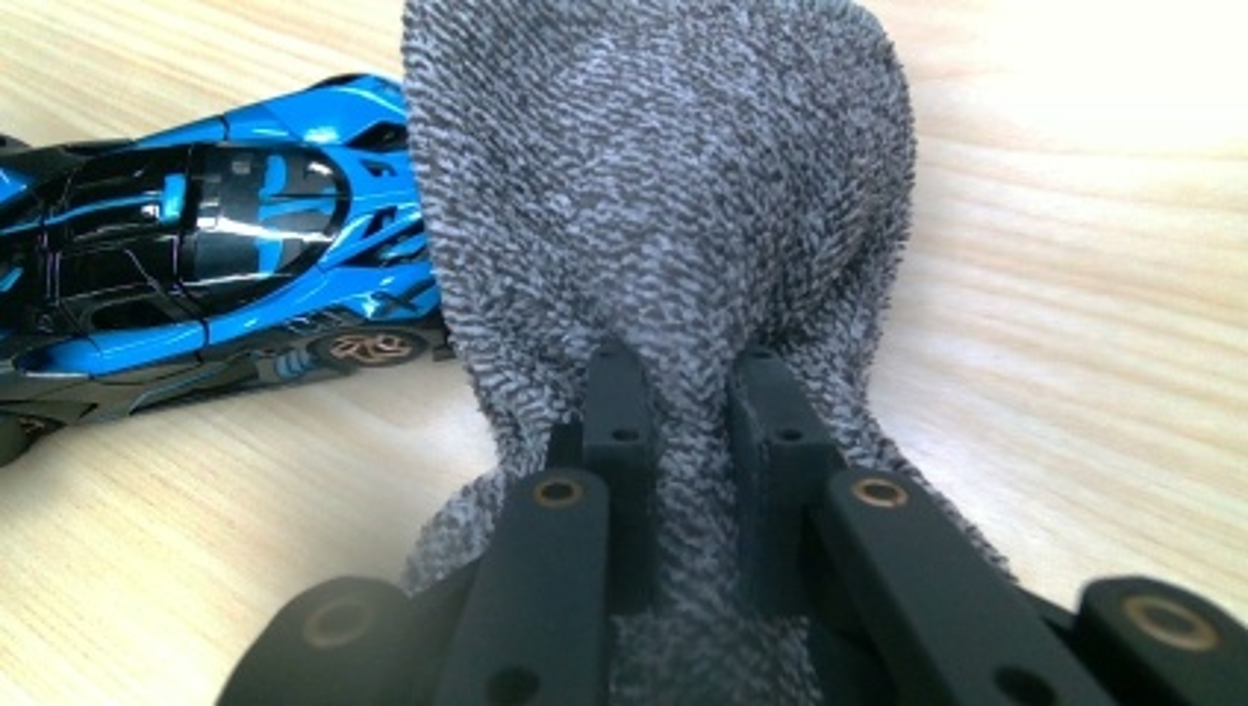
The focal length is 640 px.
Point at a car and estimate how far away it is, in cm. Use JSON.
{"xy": [219, 272], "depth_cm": 12.9}
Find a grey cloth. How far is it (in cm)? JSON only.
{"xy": [663, 142], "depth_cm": 9.9}
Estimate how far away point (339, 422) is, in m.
0.143
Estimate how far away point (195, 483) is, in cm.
14.3
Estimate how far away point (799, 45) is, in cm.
10.7
